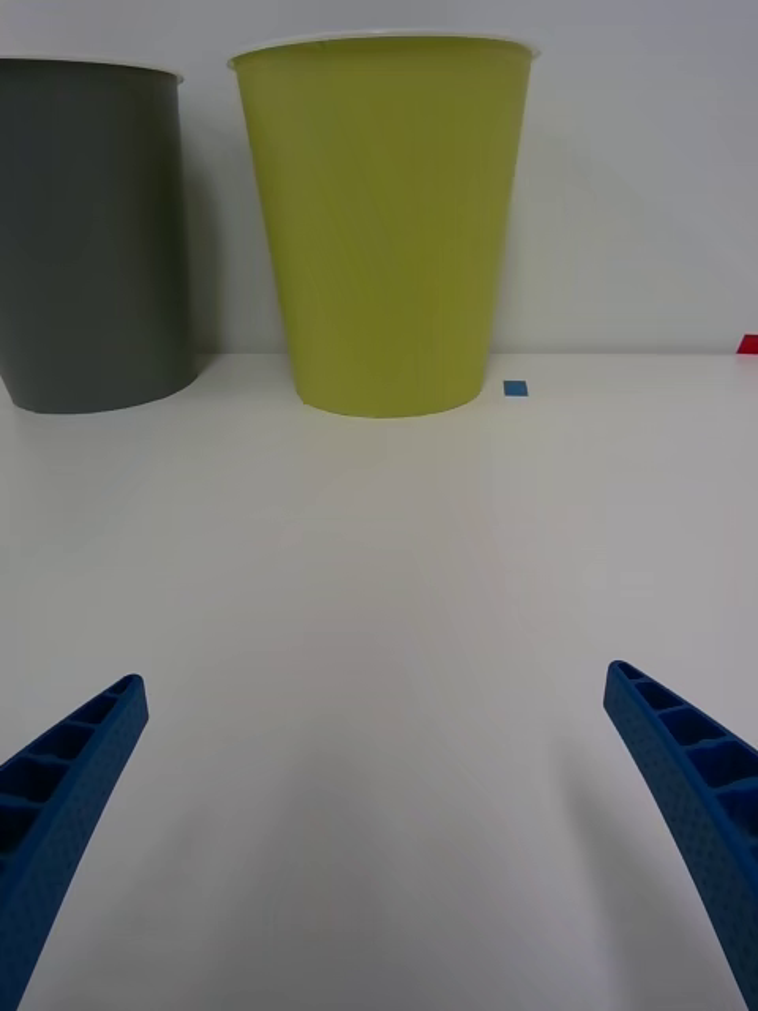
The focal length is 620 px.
(1) Estimate the distance between the camera and the gray bin at pixel (95, 239). I need it in millimetres. Just the number.
Solution: 437
(2) How much distance separates the camera from the light green bin at pixel (387, 221)? I need it in millimetres. Just the number.
Solution: 389
(3) Using depth, how far is the gray bin at pixel (95, 239) from the light green bin at pixel (387, 221)? I need it in millimetres. Just the number.
Solution: 213
(4) Looking at the picture, what's the actual width of the light green bin at pixel (387, 221)? I need it in millimetres. Just the number.
Solution: 170
